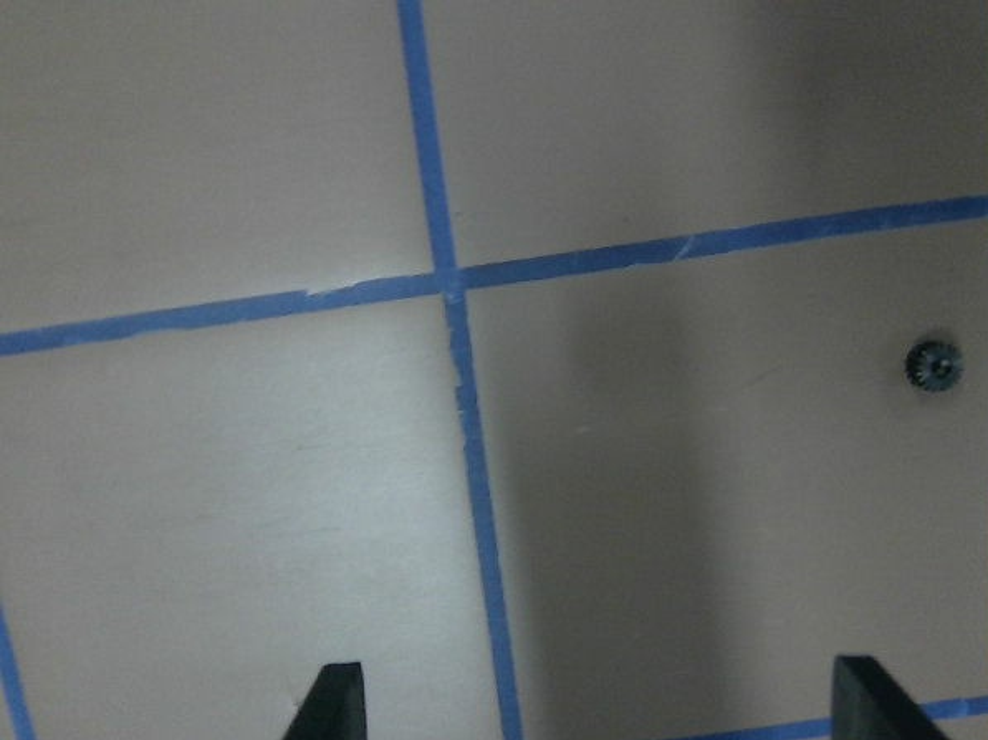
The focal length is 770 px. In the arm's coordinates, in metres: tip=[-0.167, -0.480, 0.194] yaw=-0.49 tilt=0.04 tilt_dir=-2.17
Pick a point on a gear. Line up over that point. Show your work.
Gear: pixel (932, 363)
Going straight down, the gripper lands at: (565, 458)
Error right in the picture ≈ 0.163 m
Error up in the picture ≈ 0.041 m
Picture right, in the arm's axes = (cos(yaw), sin(yaw)) = (cos(-0.49), sin(-0.49)) = (0.882, -0.471)
Picture up, in the arm's axes = (-sin(yaw), cos(yaw)) = (0.471, 0.882)
Move = error right * picture right + error up * picture up = 0.163 * (0.882, -0.471) + 0.041 * (0.471, 0.882) = (0.163, -0.041) m
New position = tip + move = (-0.167, -0.480) + (0.163, -0.041) = (-0.004, -0.521) m
Length of the move = sqrt(0.163^2 + (-0.041)^2) = 0.168 m
Lined up to begin with (within 0.02 m)? 0.168 >= 0.02, so no
